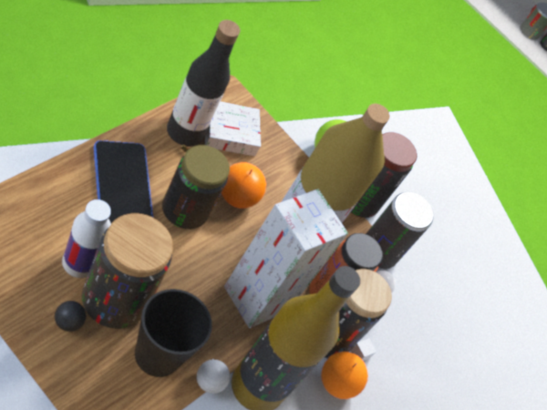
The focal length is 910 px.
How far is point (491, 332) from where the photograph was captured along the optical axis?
140.2cm

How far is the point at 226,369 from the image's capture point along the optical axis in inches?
46.11

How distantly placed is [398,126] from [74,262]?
0.653 meters

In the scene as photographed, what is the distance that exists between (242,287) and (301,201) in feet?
0.575

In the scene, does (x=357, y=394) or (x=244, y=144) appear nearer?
(x=357, y=394)

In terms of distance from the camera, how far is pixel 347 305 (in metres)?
1.179

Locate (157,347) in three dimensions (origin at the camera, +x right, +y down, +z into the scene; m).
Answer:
(-0.138, 0.170, 1.088)

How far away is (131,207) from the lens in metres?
1.294

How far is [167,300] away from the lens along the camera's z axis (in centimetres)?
114.6

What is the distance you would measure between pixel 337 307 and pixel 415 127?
661 millimetres

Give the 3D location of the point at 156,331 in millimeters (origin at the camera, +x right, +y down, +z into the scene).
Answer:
(-154, 165, 1197)

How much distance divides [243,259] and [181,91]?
0.921ft

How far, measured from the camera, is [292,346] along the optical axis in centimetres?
105.0

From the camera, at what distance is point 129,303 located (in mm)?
1131

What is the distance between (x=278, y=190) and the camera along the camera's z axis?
1412 mm

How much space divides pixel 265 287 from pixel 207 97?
0.976 feet

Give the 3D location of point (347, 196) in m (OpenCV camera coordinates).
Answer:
(0.097, -0.011, 1.196)

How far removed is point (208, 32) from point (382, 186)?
136.2 cm

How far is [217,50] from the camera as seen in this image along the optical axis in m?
1.252
